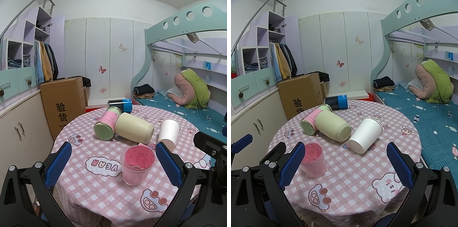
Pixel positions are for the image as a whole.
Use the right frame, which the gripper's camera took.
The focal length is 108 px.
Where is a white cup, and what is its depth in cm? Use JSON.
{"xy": [365, 135], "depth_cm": 26.7}
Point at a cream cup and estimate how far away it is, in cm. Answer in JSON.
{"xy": [333, 128], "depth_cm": 30.4}
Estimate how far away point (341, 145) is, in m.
0.320
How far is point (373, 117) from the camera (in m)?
0.442
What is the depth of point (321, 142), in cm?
33.8
